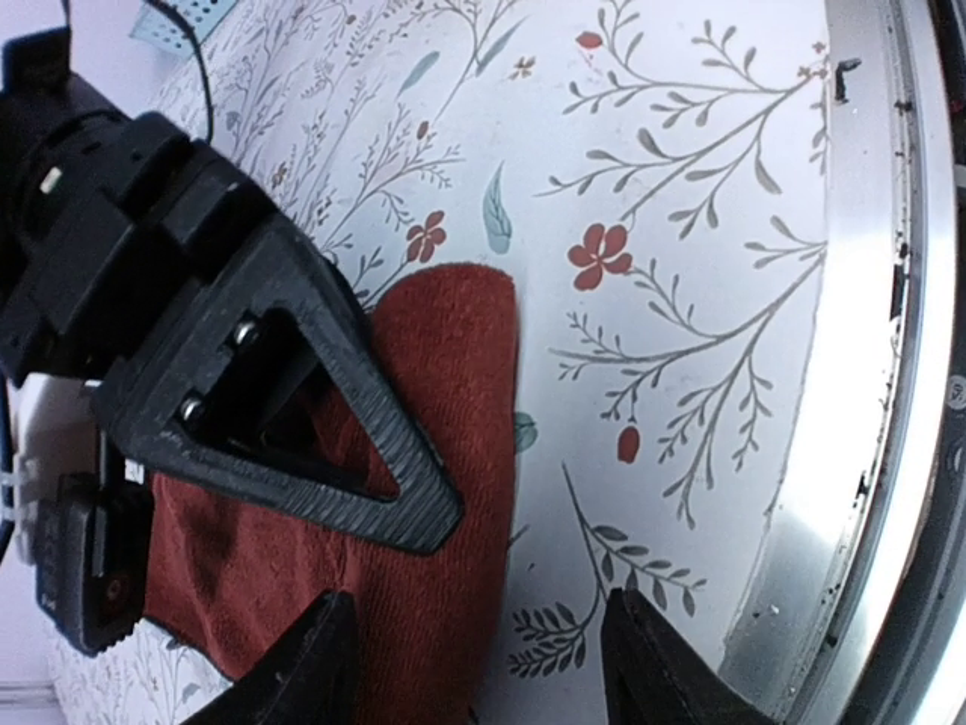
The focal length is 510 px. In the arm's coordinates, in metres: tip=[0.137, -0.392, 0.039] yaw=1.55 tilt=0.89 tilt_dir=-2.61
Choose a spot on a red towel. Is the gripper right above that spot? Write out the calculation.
Red towel: pixel (236, 567)
Spot straight below the gripper: (548, 591)
Gap right in the image ≈ -0.129 m
Gap up in the image ≈ -0.008 m (measured in the arm's xy plane; from this camera angle, the point appears above the landing spot)
Image right, in the arm's axes = (cos(yaw), sin(yaw)) = (cos(1.55), sin(1.55)) = (0.021, 1.000)
Image up, in the arm's axes = (-sin(yaw), cos(yaw)) = (-1.000, 0.021)
Move = gap right · image right + gap up · image up = -0.129 · (0.021, 1.000) + (-0.008) · (-1.000, 0.021) = (0.005, -0.129) m
New position = tip + move = (0.137, -0.392) + (0.005, -0.129) = (0.142, -0.521) m
Length of the move = √(0.005² + (-0.129)²) = 0.129 m
Lined up (within 0.02 m)? 0.129 ≥ 0.02, so no
